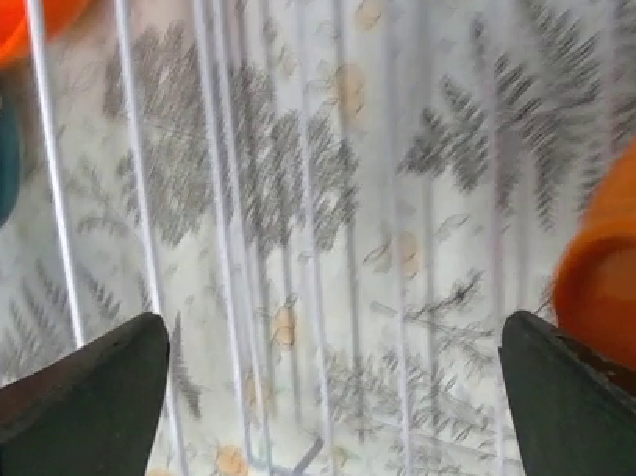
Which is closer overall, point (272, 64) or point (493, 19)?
point (493, 19)

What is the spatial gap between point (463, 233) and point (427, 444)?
81 mm

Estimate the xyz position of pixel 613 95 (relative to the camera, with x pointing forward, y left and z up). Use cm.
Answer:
(18.8, -8.3, 4.0)

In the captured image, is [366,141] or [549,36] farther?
[366,141]

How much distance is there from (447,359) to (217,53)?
0.142 metres

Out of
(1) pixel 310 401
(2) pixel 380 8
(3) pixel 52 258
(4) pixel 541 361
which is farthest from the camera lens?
(3) pixel 52 258

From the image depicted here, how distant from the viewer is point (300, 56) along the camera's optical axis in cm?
24.0

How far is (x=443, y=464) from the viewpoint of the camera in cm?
24.3

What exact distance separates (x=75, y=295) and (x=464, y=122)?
0.620ft

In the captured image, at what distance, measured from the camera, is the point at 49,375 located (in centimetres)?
10.5

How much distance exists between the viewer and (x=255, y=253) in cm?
27.0

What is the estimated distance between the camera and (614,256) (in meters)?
0.109

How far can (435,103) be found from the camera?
216 millimetres

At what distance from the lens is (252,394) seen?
287 mm

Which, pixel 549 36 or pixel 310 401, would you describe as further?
pixel 310 401

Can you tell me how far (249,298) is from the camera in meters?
0.276

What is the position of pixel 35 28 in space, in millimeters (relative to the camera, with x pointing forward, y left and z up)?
(186, 77, 57)

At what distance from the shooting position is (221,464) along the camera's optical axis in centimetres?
30.6

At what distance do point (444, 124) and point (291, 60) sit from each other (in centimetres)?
6.2

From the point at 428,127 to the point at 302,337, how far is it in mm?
98

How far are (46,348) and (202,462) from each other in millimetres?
111

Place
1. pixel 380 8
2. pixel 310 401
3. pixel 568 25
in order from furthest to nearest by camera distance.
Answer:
1. pixel 310 401
2. pixel 380 8
3. pixel 568 25

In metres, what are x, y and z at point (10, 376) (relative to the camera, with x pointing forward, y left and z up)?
(0.384, 0.173, -0.078)
